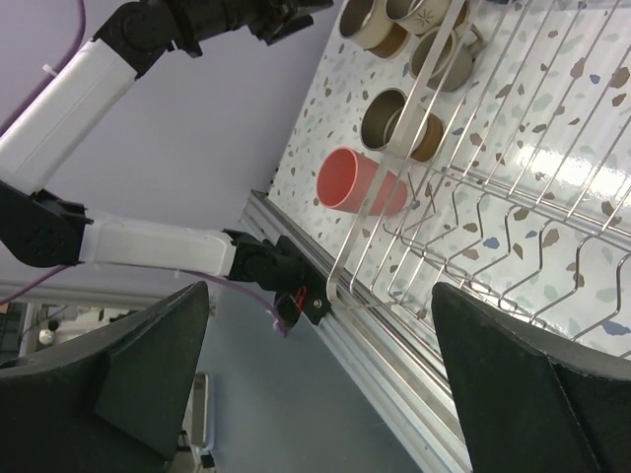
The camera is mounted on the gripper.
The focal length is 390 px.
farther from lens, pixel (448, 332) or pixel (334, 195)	pixel (334, 195)
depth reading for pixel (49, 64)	23.9 inches
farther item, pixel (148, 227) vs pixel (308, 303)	pixel (308, 303)
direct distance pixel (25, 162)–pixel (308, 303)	16.2 inches
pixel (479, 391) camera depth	4.1 inches
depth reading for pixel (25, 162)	15.3 inches
